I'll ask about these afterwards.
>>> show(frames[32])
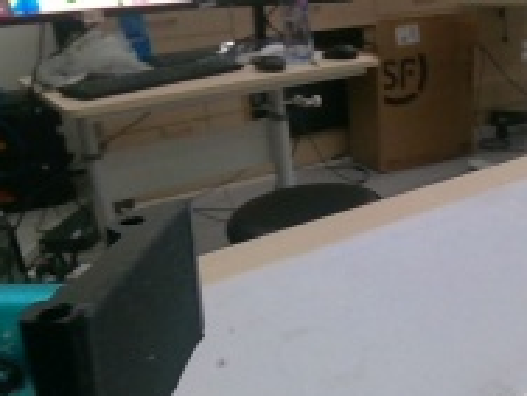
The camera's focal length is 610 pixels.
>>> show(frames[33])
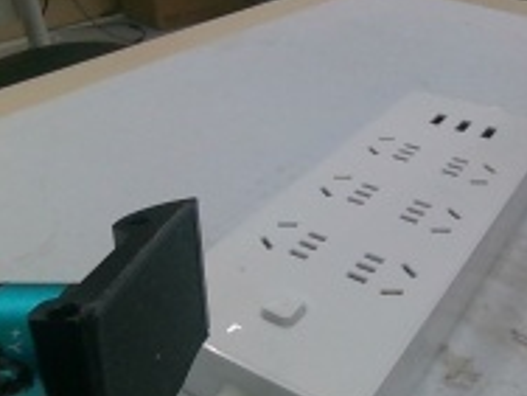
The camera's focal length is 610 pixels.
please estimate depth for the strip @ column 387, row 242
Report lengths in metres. 0.23 m.
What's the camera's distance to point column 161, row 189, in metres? 0.33 m.
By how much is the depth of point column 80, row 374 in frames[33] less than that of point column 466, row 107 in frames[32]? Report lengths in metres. 2.76 m.
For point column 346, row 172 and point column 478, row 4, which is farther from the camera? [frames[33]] Point column 478, row 4.
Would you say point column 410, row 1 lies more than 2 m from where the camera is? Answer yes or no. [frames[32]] Yes.
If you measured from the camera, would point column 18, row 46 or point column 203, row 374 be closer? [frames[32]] Point column 203, row 374.
